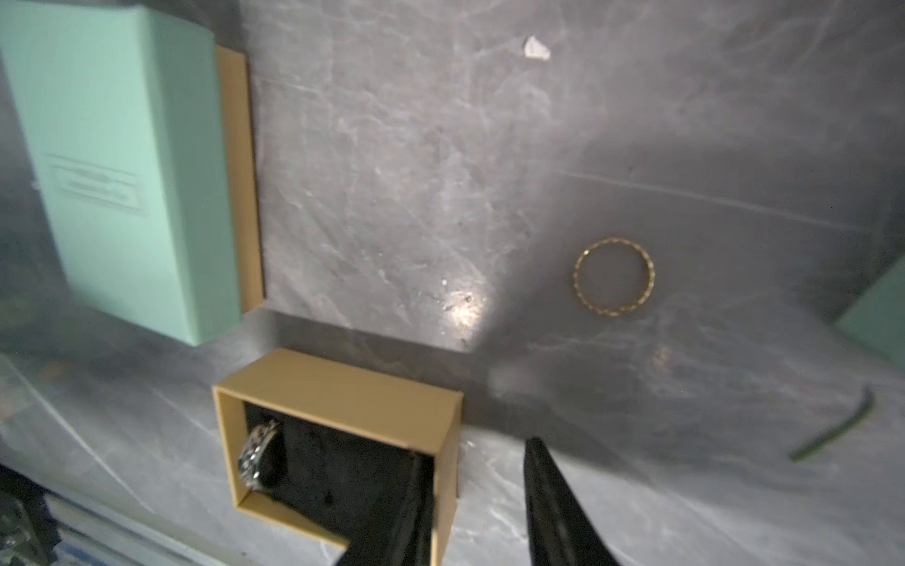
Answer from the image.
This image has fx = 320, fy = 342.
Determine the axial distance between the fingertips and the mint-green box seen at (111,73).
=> ~2.2 centimetres
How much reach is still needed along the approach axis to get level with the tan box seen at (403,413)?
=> ~0.6 centimetres
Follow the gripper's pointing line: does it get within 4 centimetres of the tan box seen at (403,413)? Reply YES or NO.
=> YES
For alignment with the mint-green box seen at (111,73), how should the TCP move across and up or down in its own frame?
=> 8.3 centimetres left / 9.4 centimetres up
